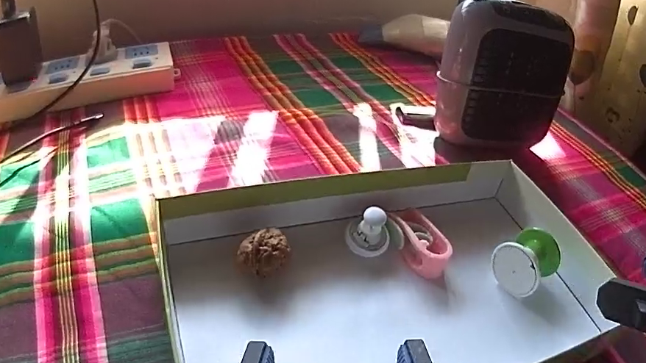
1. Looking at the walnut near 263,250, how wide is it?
Something like 0.028 metres.
